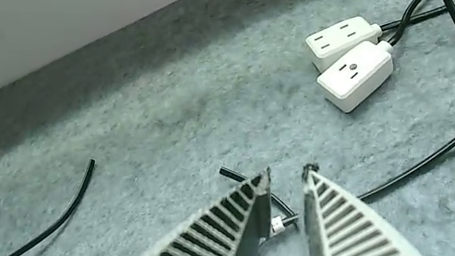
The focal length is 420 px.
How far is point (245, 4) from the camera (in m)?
0.418
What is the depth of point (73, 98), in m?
0.421
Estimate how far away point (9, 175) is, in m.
0.381
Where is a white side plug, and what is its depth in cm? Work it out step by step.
Pixel: (363, 69)
Edge pixels: (328, 99), (389, 46)
Size in the image = sqrt((389 - 328)^2 + (99 - 46)^2) = 81 px
Real size ≈ 5.7 cm
Distance from the camera = focal length * real size / size in the image = 420 * 5.7 / 81 = 29.6 cm
